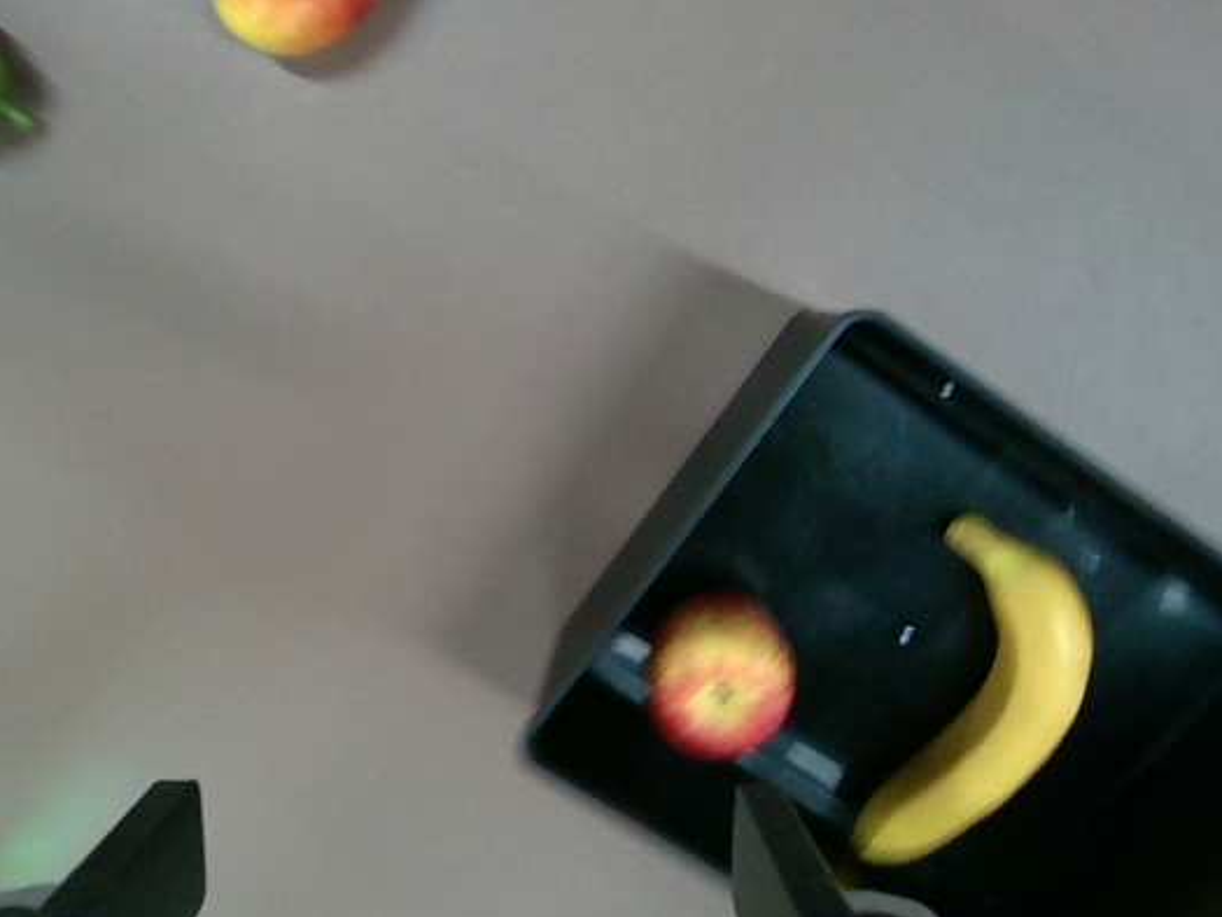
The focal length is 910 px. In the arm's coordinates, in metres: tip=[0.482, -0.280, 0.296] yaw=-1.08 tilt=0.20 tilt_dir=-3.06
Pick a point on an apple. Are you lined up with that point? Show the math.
Apple: at (721, 673)
Going straight down, the gripper lands at: (552, 450)
Error right in the picture ≈ 0.080 m
Error up in the picture ≈ -0.088 m
Picture right, in the arm's axes = (cos(yaw), sin(yaw)) = (cos(-1.08), sin(-1.08)) = (0.471, -0.882)
Picture up, in the arm's axes = (-sin(yaw), cos(yaw)) = (0.882, 0.471)
Move = error right * picture right + error up * picture up = 0.080 * (0.471, -0.882) + (-0.088) * (0.882, 0.471) = (-0.040, -0.112) m
Target = tip + move = (0.482, -0.280) + (-0.040, -0.112) = (0.442, -0.392) m
Length of the move = sqrt((-0.040)^2 + (-0.112)^2) = 0.119 m
Lined up (within 0.02 m)? 0.119 >= 0.02, so no
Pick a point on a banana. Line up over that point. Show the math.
Banana: at (1017, 719)
Going straight down, the gripper lands at: (552, 450)
Error right in the picture ≈ 0.229 m
Error up in the picture ≈ -0.127 m
Picture right, in the arm's axes = (cos(yaw), sin(yaw)) = (cos(-1.08), sin(-1.08)) = (0.471, -0.882)
Picture up, in the arm's axes = (-sin(yaw), cos(yaw)) = (0.882, 0.471)
Move = error right * picture right + error up * picture up = 0.229 * (0.471, -0.882) + (-0.127) * (0.882, 0.471) = (-0.004, -0.262) m
Target = tip + move = (0.482, -0.280) + (-0.004, -0.262) = (0.478, -0.542) m
Length of the move = sqrt((-0.004)^2 + (-0.262)^2) = 0.262 m
Already lined up (within 0.02 m)? 0.262 >= 0.02, so no
